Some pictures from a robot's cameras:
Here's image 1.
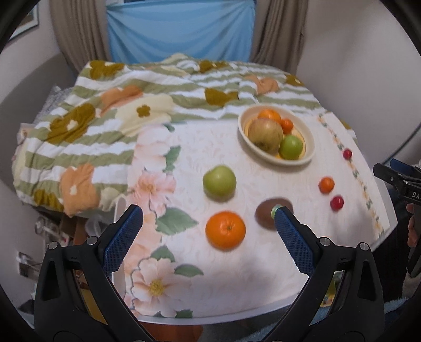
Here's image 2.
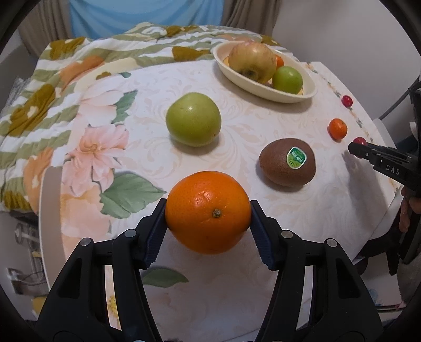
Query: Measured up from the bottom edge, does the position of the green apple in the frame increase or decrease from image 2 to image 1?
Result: decrease
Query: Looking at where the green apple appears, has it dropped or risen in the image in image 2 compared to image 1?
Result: risen
